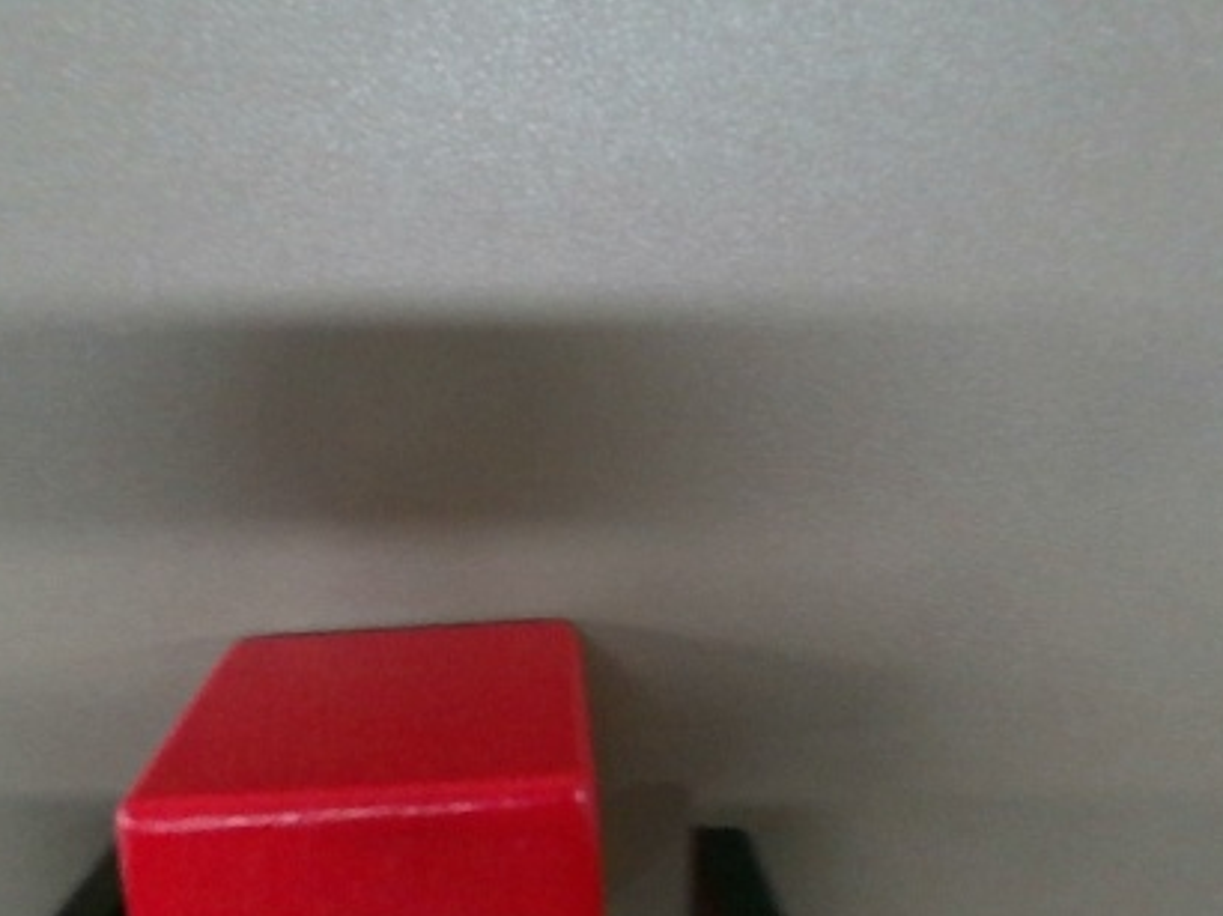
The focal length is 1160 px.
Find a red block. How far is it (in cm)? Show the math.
Position in the image: (362, 827)
Edge pixels: (125, 893), (596, 881)
Apparent span = √((596 − 125)² + (893 − 881)²) = 471 px
Real span ≈ 4.6 cm
Distance = focal length × real span / apparent span = 1160 × 4.6 / 471 = 11.3 cm
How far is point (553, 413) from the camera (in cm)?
15.4
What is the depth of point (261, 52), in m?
0.146
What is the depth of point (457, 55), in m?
0.146
